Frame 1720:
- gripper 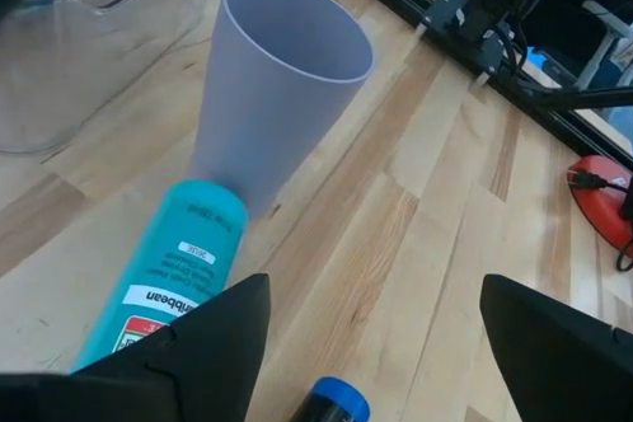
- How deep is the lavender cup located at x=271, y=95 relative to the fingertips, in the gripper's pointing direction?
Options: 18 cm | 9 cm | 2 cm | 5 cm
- 9 cm
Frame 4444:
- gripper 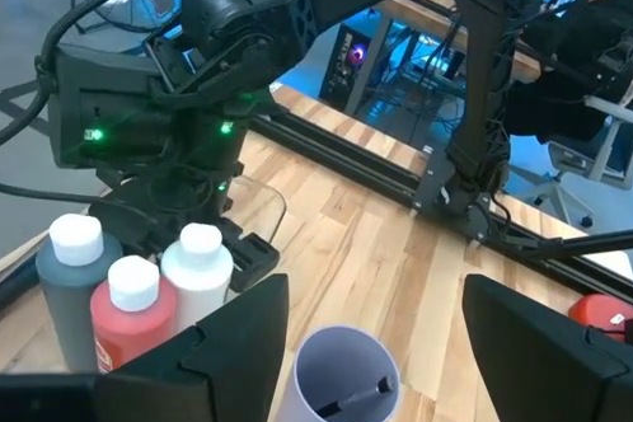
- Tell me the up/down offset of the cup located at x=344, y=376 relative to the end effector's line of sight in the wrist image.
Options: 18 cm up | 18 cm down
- 18 cm down
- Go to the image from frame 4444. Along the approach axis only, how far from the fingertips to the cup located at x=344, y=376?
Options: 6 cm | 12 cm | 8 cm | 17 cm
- 17 cm
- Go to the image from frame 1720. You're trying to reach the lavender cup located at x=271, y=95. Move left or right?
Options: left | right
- left
